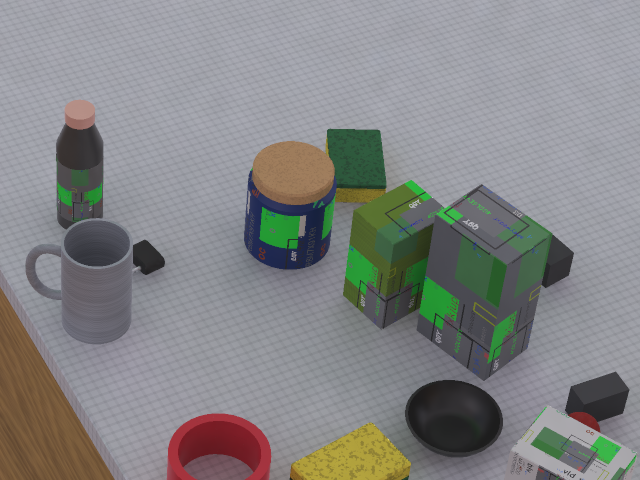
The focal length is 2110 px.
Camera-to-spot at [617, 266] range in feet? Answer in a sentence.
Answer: The distance from the camera to the spot at [617, 266] is 7.2 feet.
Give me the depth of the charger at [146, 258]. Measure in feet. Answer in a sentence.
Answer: From where the picture was taken, the charger at [146, 258] is about 7.0 feet away.
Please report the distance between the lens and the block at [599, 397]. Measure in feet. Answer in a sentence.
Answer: The camera is separated from the block at [599, 397] by 6.6 feet.
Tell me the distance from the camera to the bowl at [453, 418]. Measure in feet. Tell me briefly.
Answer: The scene depth at the bowl at [453, 418] is 6.7 feet.
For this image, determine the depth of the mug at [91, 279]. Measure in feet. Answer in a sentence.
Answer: In this image, the depth of the mug at [91, 279] is roughly 6.6 feet.
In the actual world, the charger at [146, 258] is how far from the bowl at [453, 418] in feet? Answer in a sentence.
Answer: Measured point to point, the charger at [146, 258] and the bowl at [453, 418] are 1.2 feet apart.
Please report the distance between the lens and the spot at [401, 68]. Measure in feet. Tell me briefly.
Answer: The depth of the spot at [401, 68] is 7.9 feet.
